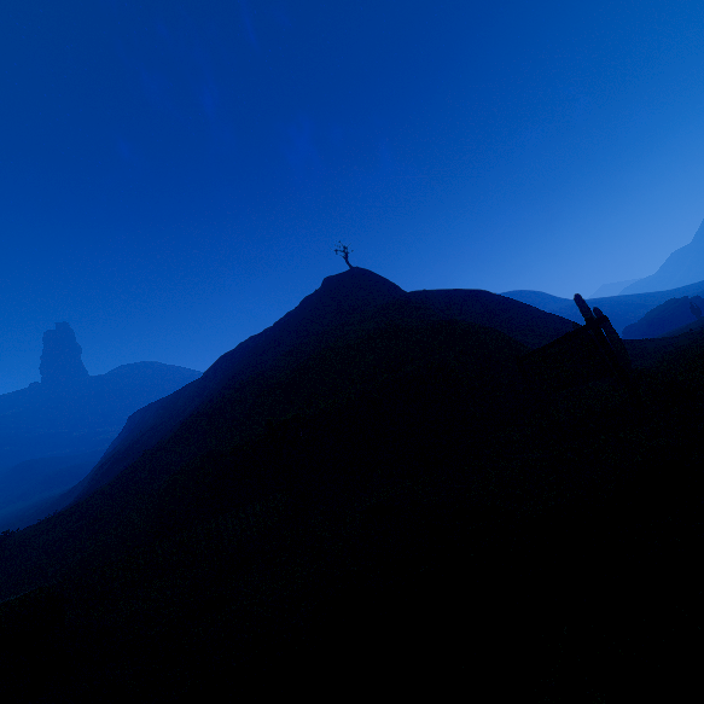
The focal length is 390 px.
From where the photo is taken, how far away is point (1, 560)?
825 inches

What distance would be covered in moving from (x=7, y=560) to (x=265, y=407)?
626 inches

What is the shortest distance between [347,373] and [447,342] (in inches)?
202

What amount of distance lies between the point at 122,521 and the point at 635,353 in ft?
108

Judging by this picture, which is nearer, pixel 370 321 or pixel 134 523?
pixel 134 523

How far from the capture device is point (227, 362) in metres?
52.3

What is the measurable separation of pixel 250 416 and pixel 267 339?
23201 mm

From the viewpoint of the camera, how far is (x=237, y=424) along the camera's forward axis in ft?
73.7

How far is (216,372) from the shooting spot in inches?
2112

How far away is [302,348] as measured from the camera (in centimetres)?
3122

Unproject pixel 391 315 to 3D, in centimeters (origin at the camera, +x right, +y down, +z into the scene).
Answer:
(284, -265, 2788)

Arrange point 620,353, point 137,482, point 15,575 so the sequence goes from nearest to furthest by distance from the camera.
point 620,353, point 15,575, point 137,482

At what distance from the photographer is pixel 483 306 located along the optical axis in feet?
120

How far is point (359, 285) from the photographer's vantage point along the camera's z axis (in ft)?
138

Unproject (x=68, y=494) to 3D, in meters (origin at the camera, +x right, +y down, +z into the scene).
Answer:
(-44.36, 22.17, 60.15)

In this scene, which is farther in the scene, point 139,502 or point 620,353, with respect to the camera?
point 139,502

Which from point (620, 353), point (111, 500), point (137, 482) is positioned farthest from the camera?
point (137, 482)

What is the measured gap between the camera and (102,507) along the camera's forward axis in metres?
24.2

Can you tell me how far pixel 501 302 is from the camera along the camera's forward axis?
3706 centimetres

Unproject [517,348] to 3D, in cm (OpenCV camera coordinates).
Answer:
(749, -19, 1769)

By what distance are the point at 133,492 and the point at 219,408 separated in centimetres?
687

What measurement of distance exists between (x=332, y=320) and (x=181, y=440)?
56.5 ft

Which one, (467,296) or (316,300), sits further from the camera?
(316,300)
